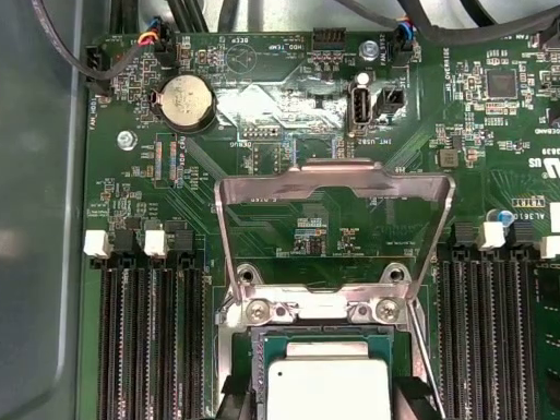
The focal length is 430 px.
- 3D distance between point x=414, y=414 and point x=441, y=337: 4.8 cm
- 3D distance between point x=466, y=266 and point x=350, y=343: 5.1 cm
- 3D distance between point x=380, y=104 and point x=127, y=216: 10.5 cm
- nearest to cam (point x=380, y=104|point x=414, y=414): point x=414, y=414
- camera range to point x=441, y=337: 15.6 cm
- range to point x=199, y=397: 15.7 cm
